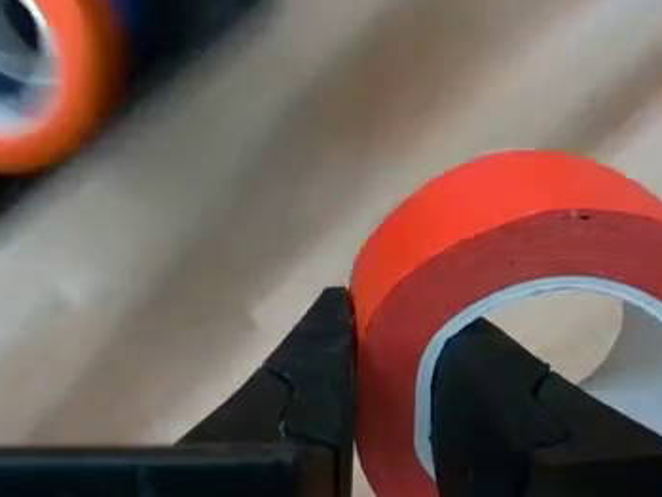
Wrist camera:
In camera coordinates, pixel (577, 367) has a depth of 241 millimetres.
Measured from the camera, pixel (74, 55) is 153 millimetres away.
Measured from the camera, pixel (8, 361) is 249 millimetres away.
